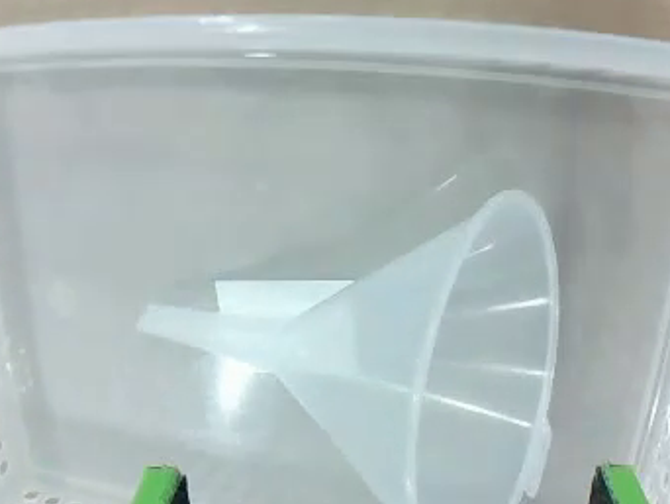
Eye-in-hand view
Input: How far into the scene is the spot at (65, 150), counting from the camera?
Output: about 9.7 inches
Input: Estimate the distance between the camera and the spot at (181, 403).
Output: about 10.6 inches
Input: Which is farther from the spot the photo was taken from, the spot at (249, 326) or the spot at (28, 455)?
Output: the spot at (28, 455)
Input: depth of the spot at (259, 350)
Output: about 9.9 inches
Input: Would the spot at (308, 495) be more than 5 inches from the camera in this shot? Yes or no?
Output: yes
